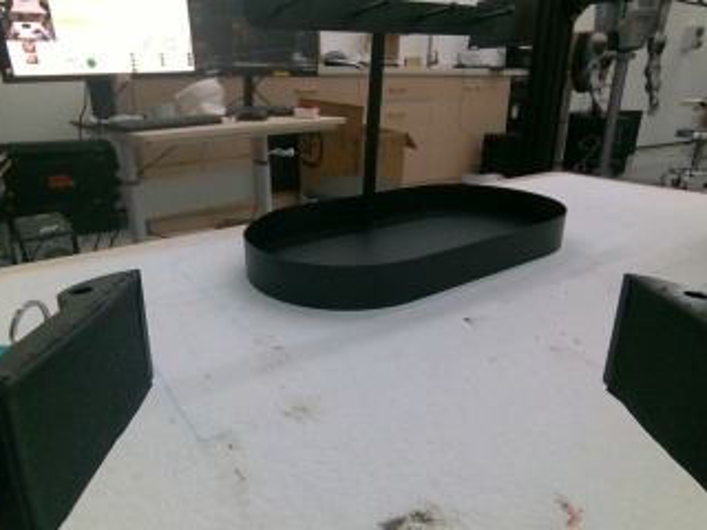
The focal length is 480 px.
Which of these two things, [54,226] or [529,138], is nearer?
[54,226]

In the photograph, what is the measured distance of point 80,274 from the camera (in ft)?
1.160

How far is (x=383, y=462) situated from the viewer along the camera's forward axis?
0.183 meters

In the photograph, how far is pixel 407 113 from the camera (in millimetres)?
3042

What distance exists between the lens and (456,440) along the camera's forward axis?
195mm

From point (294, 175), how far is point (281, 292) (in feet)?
7.814

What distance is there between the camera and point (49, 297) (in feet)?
1.033

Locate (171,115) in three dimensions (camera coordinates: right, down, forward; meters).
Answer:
(-0.643, -0.525, 1.653)

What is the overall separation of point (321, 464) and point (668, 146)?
4920mm

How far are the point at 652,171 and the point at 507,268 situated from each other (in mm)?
4388

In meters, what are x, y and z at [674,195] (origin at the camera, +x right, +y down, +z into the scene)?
(0.389, -0.084, 0.598)

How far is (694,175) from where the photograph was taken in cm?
351.6

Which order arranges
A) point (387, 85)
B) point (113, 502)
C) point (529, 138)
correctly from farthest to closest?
point (387, 85)
point (529, 138)
point (113, 502)

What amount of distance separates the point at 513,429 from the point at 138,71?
66.80 inches

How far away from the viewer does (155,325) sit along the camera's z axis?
0.280 meters

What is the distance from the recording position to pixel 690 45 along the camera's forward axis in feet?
11.814

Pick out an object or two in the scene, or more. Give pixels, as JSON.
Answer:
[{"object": "tray", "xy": [407, 252]}]

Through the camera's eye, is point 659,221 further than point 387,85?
No
